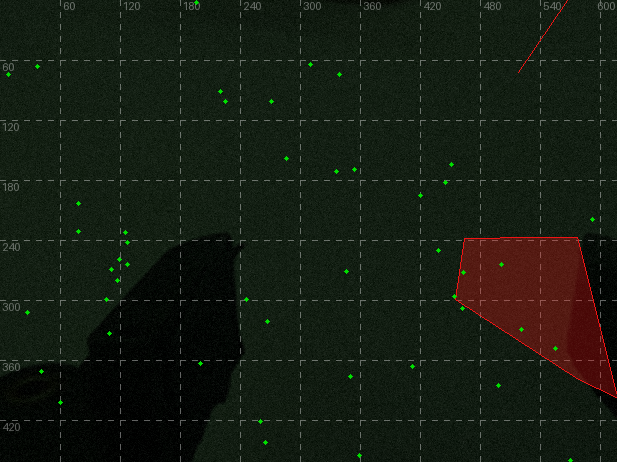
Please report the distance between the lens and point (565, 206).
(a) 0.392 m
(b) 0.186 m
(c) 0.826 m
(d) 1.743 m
(b) 0.186 m
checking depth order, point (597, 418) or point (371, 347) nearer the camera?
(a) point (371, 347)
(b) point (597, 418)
(b) point (597, 418)
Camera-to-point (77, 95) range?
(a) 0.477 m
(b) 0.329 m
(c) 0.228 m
(b) 0.329 m
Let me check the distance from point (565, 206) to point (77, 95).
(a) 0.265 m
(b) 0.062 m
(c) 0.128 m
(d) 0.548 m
(a) 0.265 m
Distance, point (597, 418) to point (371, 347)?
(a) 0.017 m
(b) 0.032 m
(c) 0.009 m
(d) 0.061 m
(d) 0.061 m
